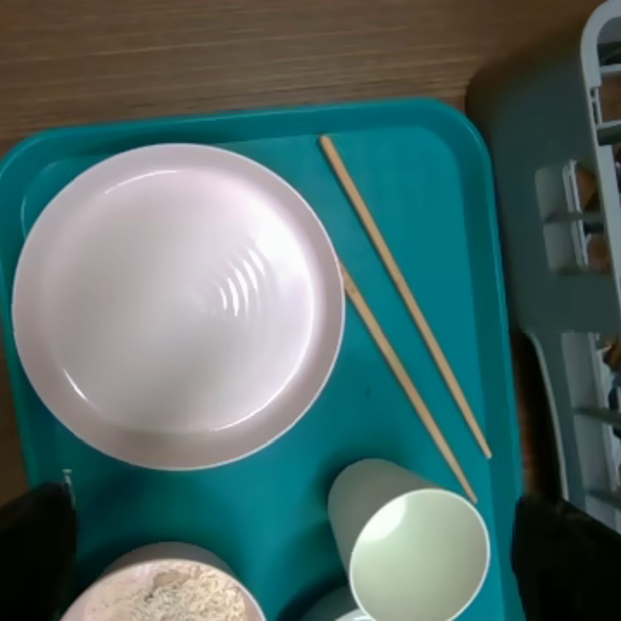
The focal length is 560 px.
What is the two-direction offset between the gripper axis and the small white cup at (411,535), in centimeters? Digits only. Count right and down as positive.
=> (+6.6, +18.3)
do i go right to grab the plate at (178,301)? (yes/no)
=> No
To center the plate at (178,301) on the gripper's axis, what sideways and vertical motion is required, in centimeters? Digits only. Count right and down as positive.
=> (-7.1, +6.9)
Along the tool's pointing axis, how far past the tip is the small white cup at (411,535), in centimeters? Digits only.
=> 16.0
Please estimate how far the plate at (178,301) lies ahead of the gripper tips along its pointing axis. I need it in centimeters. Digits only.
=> 23.4
